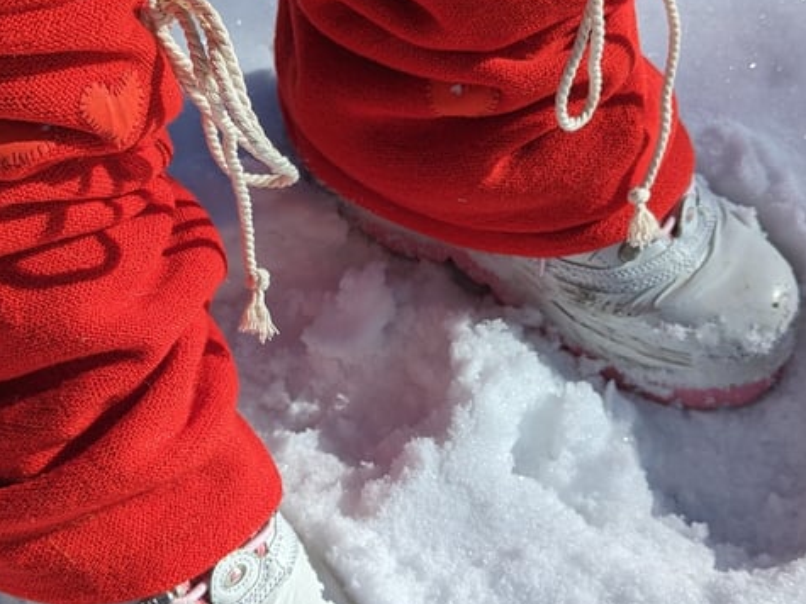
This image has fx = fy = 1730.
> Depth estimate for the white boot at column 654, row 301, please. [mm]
804
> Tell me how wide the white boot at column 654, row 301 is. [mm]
104
